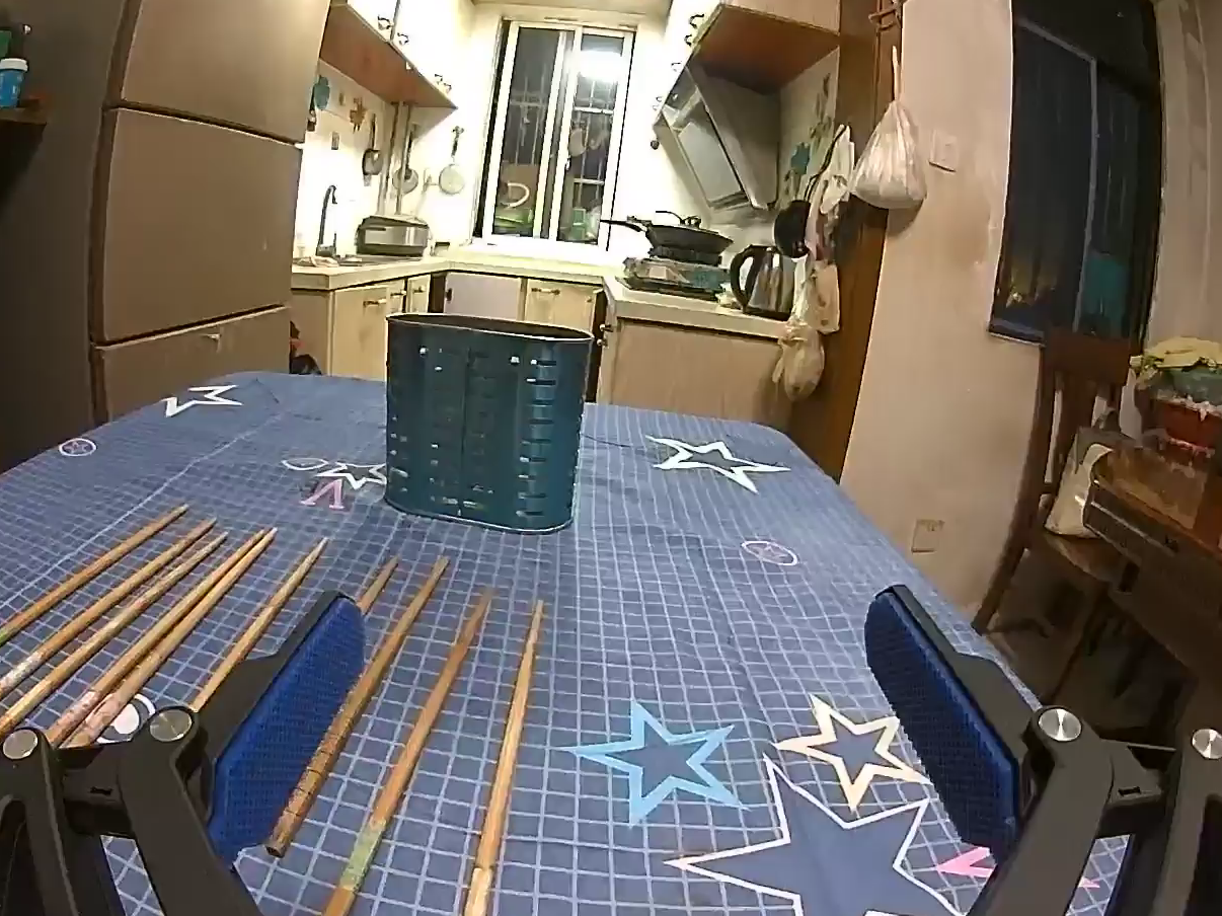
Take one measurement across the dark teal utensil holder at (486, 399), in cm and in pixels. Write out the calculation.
Physical span ≈ 14.3 cm
Opposite edges: (387, 411), (578, 432)
Span in the image = √((578 - 387)² + (432 - 411)²) = 192 px
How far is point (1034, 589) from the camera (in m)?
1.508
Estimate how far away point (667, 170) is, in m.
3.355
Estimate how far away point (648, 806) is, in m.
0.211
